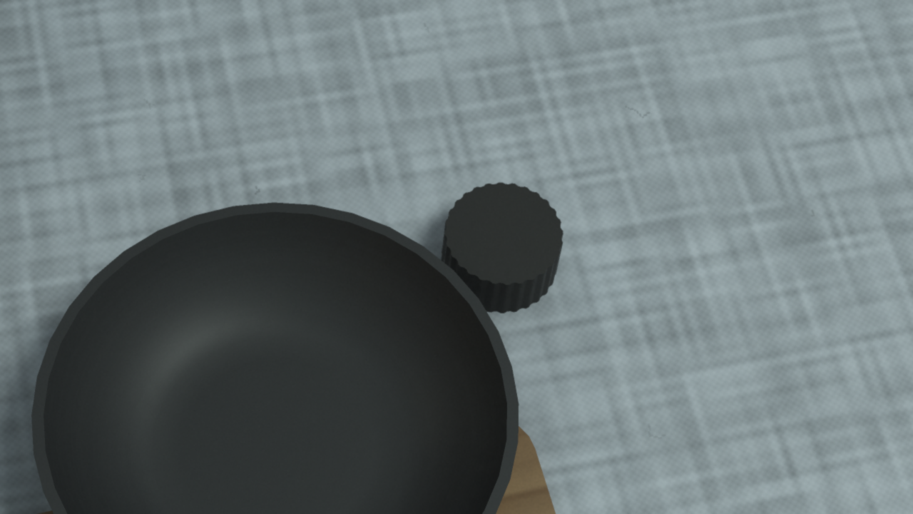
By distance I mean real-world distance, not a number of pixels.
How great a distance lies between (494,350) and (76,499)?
11.4 cm

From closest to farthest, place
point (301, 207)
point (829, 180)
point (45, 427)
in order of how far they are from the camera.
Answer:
point (45, 427) < point (301, 207) < point (829, 180)

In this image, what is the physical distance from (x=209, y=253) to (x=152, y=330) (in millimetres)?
26

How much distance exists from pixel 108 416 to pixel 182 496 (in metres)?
0.03

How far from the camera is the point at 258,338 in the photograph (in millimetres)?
567

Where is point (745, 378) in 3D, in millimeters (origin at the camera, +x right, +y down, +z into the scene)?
(80, 34, 579)

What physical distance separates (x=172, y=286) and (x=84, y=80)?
0.09 metres

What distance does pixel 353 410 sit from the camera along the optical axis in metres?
0.56

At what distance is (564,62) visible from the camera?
62.9 centimetres

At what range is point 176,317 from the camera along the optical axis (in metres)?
0.56

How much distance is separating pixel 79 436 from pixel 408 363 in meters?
0.09

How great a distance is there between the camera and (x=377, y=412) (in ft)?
1.83

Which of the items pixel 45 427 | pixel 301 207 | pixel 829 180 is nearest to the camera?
pixel 45 427

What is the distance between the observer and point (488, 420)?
542 millimetres

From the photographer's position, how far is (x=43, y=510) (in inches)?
21.45

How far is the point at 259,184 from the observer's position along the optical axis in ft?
1.97

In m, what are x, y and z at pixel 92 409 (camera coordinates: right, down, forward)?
(-0.095, 0.040, 0.543)

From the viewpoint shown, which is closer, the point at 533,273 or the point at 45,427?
the point at 45,427

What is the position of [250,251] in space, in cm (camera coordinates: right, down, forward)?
(-5.6, -0.1, 56.5)

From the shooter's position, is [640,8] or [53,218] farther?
[640,8]

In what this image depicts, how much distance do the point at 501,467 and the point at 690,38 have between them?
0.17 m

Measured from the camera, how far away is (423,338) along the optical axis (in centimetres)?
56.1
